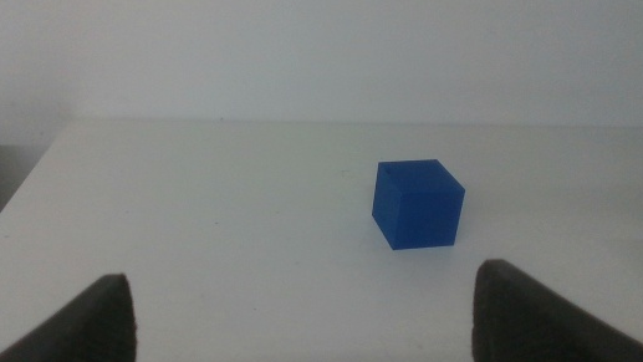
Question: How far ahead of the fingertips is the blue cube, measured along the gripper's pointing direction? Answer in m.
Answer: about 0.284m

Question: Relative to the hand, does the blue cube fall on the left or right?
Answer: right

